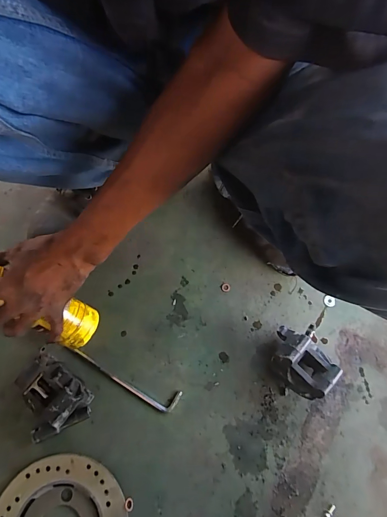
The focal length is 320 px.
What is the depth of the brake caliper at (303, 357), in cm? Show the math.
Edge pixels: (310, 324), (310, 400)
Actual span ≈ 10.9 cm
Span in pixels = 400 − 324 = 76 px
Depth = focal length × actual span / span in pixels = 320 × 10.9 / 76 = 45.9 cm
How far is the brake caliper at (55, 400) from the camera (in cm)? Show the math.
Edge pixels: (40, 348), (78, 422)
Actual span ≈ 11.5 cm
Span in pixels = √((78 − 40)² + (422 − 348)²) = 83 px
Depth = focal length × actual span / span in pixels = 320 × 11.5 / 83 = 44.3 cm
